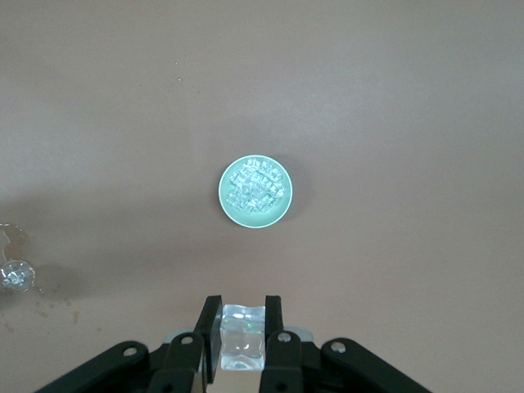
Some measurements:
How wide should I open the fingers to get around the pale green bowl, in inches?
5.4
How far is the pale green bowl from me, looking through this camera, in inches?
23.9
